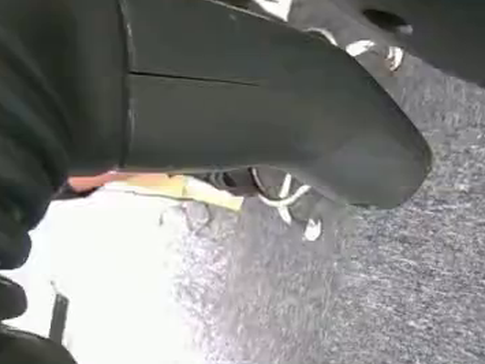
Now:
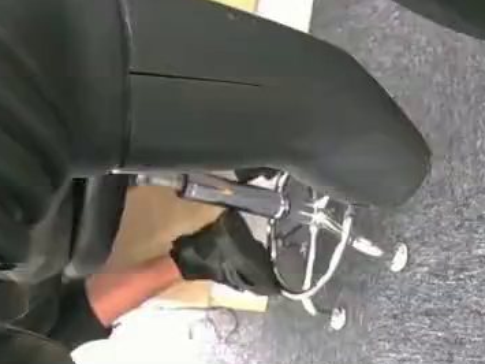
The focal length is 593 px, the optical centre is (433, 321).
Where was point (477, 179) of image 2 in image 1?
[469, 111]
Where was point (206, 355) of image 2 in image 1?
[177, 244]
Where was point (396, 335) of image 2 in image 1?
[369, 257]
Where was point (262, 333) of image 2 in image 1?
[235, 231]
